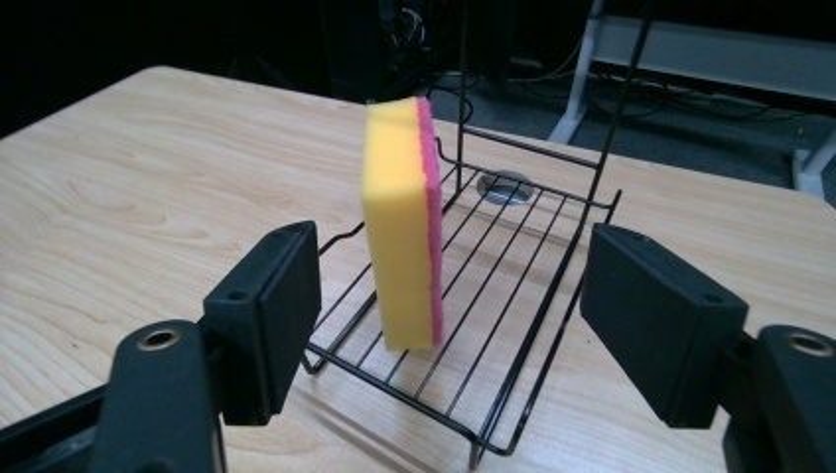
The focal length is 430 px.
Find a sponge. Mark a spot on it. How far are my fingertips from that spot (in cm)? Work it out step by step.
Where the fingertips would meet: pixel (451, 261), depth ≈ 11.2 cm
Sponge: pixel (401, 188), depth ≈ 15.5 cm
Forward = object depth - fingertip depth = 15.5 - 11.2 = 4.3 cm
Right of the fingertips ≈ -1.5 cm
Down from the fingertips ≈ -2.4 cm
Straight-line distance = √(forward² + right² + down²) = √(4.3² + (-1.5)² + (-2.4)²) = 5.1 cm
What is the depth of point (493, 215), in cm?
35.2
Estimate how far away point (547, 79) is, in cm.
177.4
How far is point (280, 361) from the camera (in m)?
0.074
